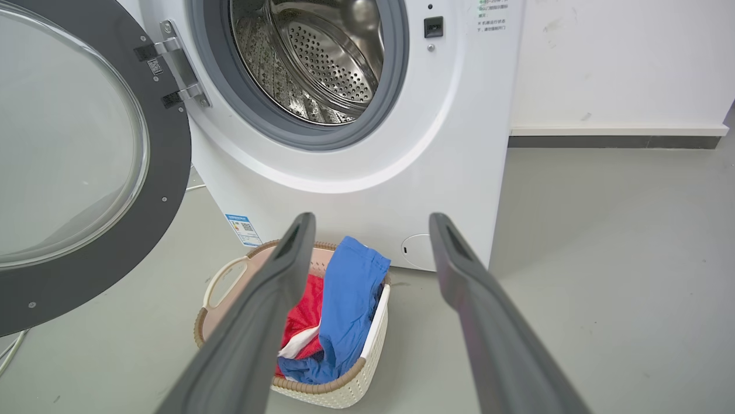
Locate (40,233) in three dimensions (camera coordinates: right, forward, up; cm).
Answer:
(-46.5, 38.7, -3.8)

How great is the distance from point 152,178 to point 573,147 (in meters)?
1.137

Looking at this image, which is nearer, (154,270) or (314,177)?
(314,177)

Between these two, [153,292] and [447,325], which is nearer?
[447,325]

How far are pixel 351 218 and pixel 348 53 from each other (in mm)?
457

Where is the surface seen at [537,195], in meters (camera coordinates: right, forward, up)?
(0.468, 0.794, 0.033)

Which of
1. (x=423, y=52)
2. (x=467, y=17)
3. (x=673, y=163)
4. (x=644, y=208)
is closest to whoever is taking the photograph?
(x=467, y=17)

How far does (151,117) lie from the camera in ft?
1.481

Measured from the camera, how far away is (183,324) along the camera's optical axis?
659 mm

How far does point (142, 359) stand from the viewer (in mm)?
601

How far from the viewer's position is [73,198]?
40.8 cm

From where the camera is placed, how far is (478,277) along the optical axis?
0.271 ft

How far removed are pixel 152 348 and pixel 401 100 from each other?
72.7 centimetres

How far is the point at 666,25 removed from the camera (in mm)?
674

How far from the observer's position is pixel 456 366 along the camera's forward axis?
0.497 metres

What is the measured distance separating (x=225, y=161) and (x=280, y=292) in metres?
0.575

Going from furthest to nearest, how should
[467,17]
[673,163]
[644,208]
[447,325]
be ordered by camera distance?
[673,163] > [644,208] > [447,325] > [467,17]

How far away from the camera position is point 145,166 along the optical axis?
0.466 meters

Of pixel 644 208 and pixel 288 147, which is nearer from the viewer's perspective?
pixel 288 147

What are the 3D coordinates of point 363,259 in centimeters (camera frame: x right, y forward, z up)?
(-0.6, 46.9, -8.4)

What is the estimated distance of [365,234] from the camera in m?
0.597

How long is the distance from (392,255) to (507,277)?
9.81 inches

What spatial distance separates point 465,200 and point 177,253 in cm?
84.1
